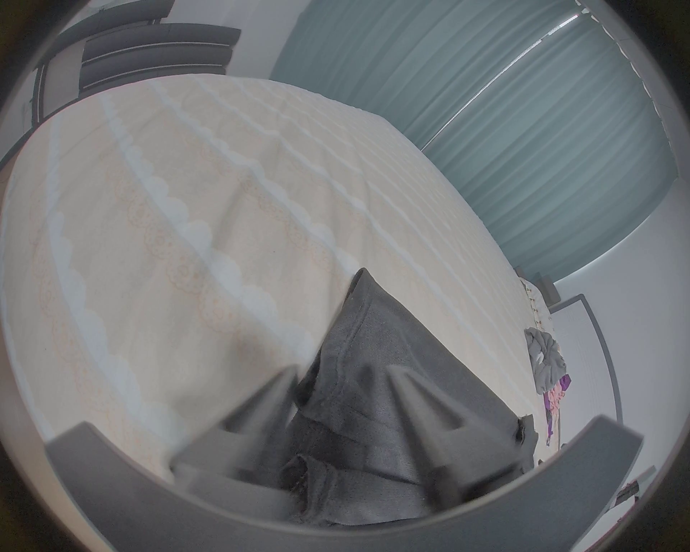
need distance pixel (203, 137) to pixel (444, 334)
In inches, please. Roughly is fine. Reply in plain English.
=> The distance is about 13 inches.
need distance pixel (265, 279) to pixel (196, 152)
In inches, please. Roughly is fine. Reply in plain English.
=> The distance is about 5 inches.
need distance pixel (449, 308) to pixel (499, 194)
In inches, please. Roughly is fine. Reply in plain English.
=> The distance is about 60 inches.
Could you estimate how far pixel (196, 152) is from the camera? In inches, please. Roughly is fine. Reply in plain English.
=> The depth is 5 inches.
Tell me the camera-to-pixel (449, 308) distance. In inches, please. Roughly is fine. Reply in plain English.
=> 8 inches.
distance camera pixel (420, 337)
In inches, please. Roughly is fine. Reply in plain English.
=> Roughly 6 inches.
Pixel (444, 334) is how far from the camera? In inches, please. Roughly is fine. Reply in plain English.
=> 7 inches or so.
